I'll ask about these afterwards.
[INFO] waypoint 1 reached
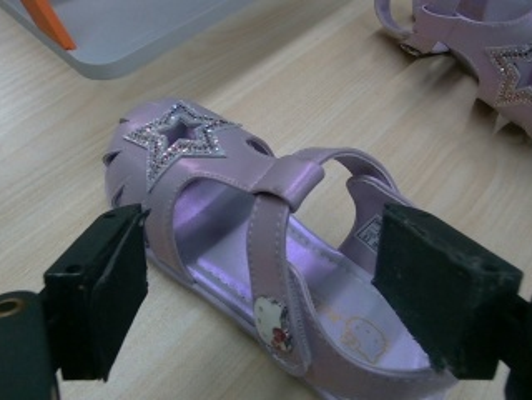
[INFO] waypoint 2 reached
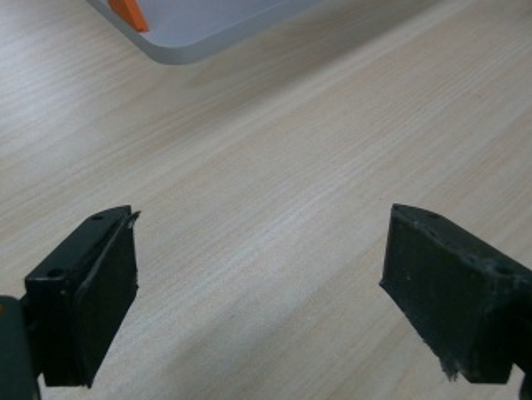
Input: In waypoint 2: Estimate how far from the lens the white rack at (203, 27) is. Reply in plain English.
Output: Looking through the camera, the white rack at (203, 27) is about 23.2 centimeters away.
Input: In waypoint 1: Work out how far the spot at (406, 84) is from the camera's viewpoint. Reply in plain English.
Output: The camera sees the spot at (406, 84) at a depth of 24.8 centimeters.
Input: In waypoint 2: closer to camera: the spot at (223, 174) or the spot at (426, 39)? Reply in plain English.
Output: Comparing how far the spot at (223, 174) and the spot at (426, 39) are from the camera, the nearer is the spot at (223, 174).
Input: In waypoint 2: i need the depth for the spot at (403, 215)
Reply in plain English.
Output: The spot at (403, 215) is at a depth of 9.4 centimeters.
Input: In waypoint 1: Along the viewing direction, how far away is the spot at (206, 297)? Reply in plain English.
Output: The spot at (206, 297) is at a depth of 14.7 centimeters.
